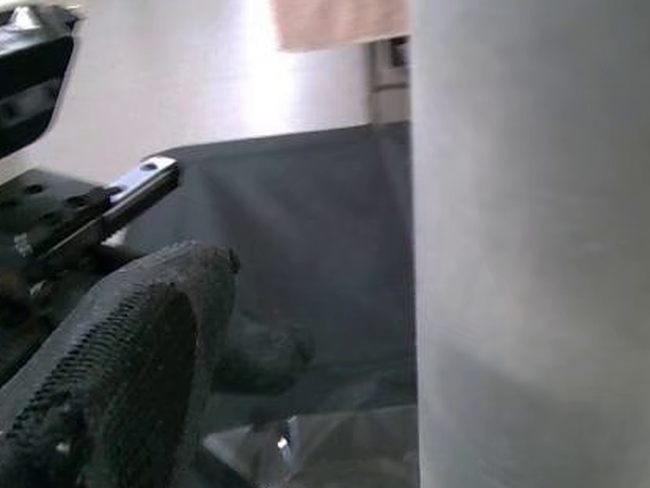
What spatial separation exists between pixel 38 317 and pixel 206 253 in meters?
0.123

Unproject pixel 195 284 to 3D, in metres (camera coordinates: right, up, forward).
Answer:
(-0.016, -0.005, 0.084)

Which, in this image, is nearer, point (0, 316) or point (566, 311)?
point (566, 311)

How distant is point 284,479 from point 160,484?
186 millimetres

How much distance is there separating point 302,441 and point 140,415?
0.642ft

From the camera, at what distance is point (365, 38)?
0.747 metres

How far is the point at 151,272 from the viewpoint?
82 mm

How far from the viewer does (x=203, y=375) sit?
82 millimetres

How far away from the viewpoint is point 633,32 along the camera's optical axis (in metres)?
0.046

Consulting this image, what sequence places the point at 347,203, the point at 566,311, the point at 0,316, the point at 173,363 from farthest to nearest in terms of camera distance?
the point at 347,203, the point at 0,316, the point at 173,363, the point at 566,311

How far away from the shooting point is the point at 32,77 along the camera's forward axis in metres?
0.179

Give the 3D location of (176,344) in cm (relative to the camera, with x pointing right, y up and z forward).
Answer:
(-1.7, -1.2, 7.8)

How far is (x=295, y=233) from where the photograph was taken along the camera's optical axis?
13.98 inches

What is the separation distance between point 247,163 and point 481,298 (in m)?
0.367

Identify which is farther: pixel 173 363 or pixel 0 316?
pixel 0 316

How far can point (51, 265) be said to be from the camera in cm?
18.9

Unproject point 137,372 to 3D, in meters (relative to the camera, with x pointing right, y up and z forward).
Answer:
(-0.020, -0.014, 0.072)

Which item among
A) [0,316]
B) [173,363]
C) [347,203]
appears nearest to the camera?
[173,363]

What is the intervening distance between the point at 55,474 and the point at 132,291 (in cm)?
2.1

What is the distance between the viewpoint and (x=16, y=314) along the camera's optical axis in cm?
19.6

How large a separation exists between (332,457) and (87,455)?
0.647 feet

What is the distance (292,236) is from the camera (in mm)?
354
